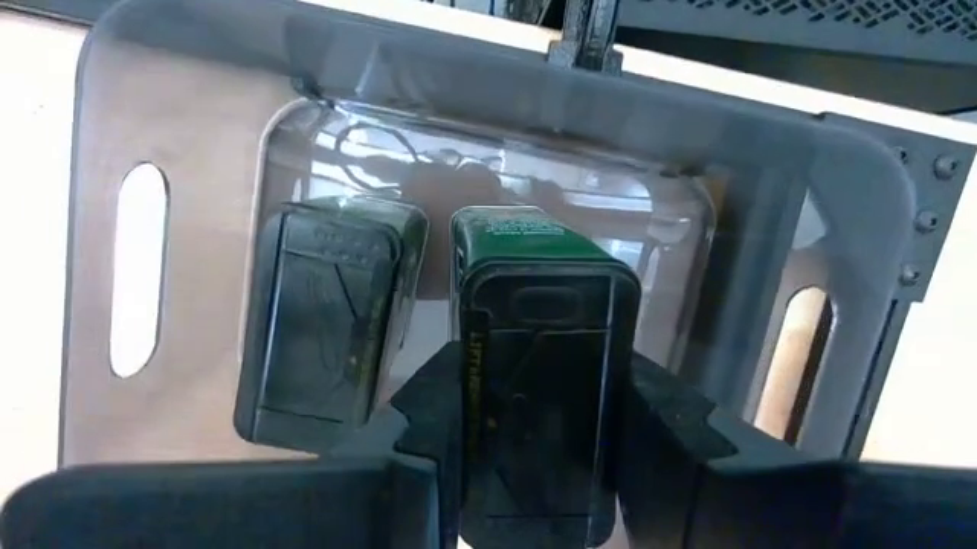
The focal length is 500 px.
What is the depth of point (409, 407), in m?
0.074
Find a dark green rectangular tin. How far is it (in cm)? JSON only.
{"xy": [544, 292], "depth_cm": 8.3}
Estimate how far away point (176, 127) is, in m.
0.178
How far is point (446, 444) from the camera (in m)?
0.065
